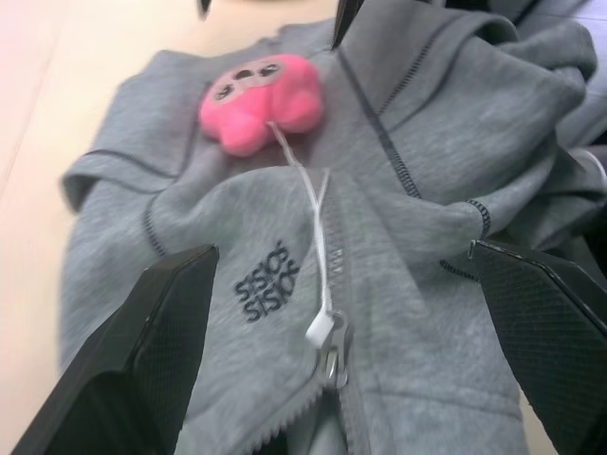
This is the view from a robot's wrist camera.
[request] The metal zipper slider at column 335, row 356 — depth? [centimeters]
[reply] I'd estimate 13.1 cm.
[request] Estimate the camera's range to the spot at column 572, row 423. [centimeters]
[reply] It's 6.5 cm away.
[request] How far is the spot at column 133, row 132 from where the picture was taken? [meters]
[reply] Estimated at 0.238 m.
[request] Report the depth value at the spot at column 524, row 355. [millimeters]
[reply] Approximately 78 mm.
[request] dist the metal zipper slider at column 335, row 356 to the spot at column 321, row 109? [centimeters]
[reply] About 15.1 cm.
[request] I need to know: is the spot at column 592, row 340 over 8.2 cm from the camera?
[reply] Nope
